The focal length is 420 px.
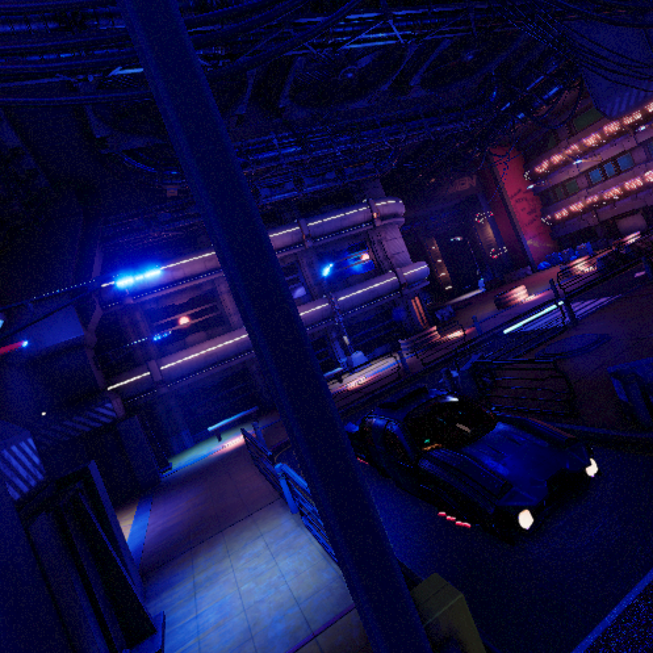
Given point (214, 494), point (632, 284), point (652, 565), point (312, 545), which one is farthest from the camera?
point (632, 284)

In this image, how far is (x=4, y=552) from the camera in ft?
13.8

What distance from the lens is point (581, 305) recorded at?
18.6 metres

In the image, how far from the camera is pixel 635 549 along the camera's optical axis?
4985 mm

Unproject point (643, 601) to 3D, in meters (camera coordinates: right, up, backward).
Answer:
(3.28, -2.82, -4.35)

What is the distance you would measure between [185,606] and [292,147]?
15.5 m

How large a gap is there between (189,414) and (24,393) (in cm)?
712

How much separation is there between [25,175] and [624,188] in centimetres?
3859

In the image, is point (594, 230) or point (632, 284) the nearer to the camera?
point (632, 284)

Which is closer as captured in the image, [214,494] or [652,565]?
[652,565]

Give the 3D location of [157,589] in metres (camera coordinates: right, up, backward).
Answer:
(-3.26, -5.07, -8.62)

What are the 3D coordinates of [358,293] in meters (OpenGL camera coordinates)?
(1.94, 2.03, -24.89)

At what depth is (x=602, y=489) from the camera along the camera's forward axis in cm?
624

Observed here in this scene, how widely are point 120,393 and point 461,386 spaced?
52.7 ft

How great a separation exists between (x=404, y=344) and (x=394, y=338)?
12.6 ft

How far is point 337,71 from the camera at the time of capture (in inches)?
575

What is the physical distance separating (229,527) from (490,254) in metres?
38.9

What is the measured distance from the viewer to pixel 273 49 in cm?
462

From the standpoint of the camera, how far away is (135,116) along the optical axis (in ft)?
42.9

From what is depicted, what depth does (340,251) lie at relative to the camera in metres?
26.2

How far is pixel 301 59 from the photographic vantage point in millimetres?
12868

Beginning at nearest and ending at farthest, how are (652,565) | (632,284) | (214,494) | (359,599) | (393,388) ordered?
1. (359,599)
2. (652,565)
3. (214,494)
4. (393,388)
5. (632,284)
